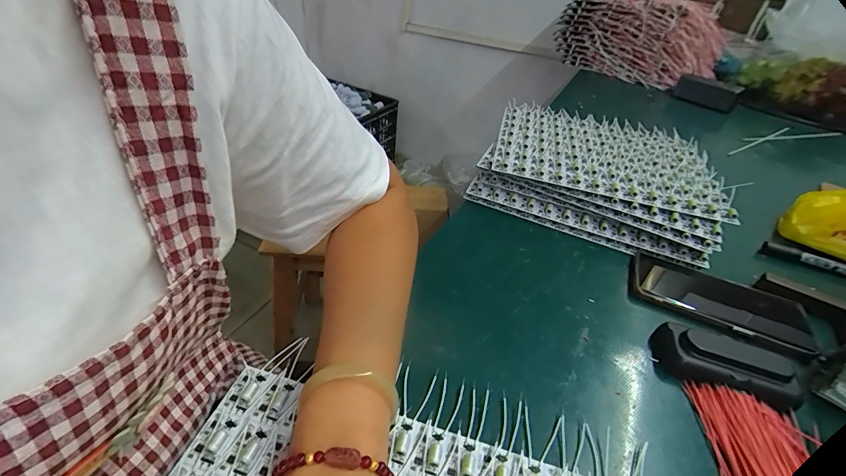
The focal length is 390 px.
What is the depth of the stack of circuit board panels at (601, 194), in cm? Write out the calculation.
Endpoints: (494, 142), (738, 224)
Physical size: about 38.2 cm
Size in the image = sqrt((738 - 494)^2 + (224 - 142)^2) = 257 px
Distance = focal length * physical size / size in the image = 390 * 38.2 / 257 = 58.0 cm
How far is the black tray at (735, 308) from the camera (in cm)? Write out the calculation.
Endpoints: (628, 266), (814, 338)
Physical size: about 20.9 cm
Size in the image = sqrt((814 - 628)^2 + (338 - 266)^2) = 199 px
Distance = focal length * physical size / size in the image = 390 * 20.9 / 199 = 41.0 cm
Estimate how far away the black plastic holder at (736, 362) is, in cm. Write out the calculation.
Endpoints: (649, 341), (803, 389)
Physical size: about 13.9 cm
Size in the image = sqrt((803 - 649)^2 + (389 - 341)^2) = 161 px
Distance = focal length * physical size / size in the image = 390 * 13.9 / 161 = 33.7 cm
